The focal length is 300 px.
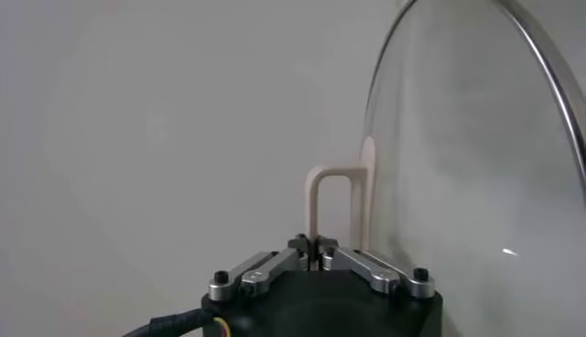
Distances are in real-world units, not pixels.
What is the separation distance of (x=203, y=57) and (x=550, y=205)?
0.55 meters

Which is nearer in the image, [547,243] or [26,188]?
[547,243]

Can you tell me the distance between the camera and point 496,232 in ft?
0.95

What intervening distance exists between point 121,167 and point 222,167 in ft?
0.68

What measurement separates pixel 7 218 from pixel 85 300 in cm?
23.9

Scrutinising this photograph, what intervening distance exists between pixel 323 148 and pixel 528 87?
0.38 meters

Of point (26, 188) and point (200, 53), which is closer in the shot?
point (200, 53)

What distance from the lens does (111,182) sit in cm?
61.6

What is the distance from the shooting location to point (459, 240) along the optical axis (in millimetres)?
361

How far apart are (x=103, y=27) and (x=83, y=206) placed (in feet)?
1.19

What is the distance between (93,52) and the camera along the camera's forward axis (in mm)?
564

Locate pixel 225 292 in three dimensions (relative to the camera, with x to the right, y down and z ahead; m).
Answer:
(-0.035, 0.060, 0.148)

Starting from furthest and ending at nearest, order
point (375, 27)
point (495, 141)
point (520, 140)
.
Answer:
point (375, 27)
point (495, 141)
point (520, 140)

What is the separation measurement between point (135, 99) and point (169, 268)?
0.36 m

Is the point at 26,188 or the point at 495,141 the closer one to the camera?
the point at 495,141

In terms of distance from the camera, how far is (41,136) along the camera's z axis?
0.60 meters

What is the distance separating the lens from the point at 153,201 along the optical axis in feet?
2.04

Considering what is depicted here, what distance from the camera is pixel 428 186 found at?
17.76 inches

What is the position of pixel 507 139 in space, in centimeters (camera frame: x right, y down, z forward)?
(19.2, -2.9, 27.0)

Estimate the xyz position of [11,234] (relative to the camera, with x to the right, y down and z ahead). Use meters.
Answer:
(-0.611, 0.136, 0.640)

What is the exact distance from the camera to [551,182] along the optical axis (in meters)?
0.22

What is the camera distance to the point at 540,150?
23.3 cm

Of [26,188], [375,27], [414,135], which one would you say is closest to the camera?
[414,135]
